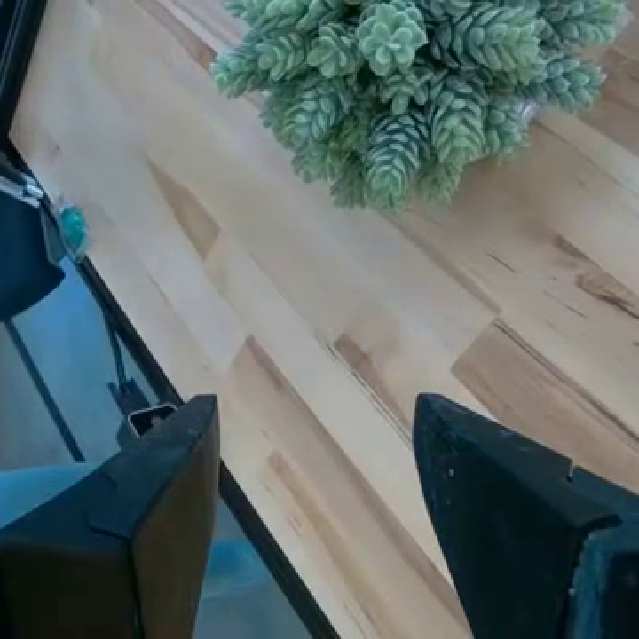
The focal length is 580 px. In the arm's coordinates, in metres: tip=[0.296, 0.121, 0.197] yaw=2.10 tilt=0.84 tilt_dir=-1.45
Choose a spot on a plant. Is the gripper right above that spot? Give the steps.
Plant: pixel (403, 80)
Where the gripper would land: (624, 343)
Error right in the picture ≈ -0.039 m
Error up in the picture ≈ 0.094 m
Picture right, in the arm's axes = (cos(yaw), sin(yaw)) = (cos(2.10), sin(2.10)) = (-0.505, 0.863)
Picture up, in the arm's axes = (-sin(yaw), cos(yaw)) = (-0.863, -0.505)
Move = error right × picture right + error up × picture up = -0.039 × (-0.505, 0.863) + 0.094 × (-0.863, -0.505) = (-0.061, -0.081) m
Goal = tip + move = (0.296, 0.121) + (-0.061, -0.081) = (0.235, 0.040) m
Length of the move = √((-0.061)² + (-0.081)²) = 0.101 m
Lined up (within 0.02 m)? 0.101 ≥ 0.02, so no
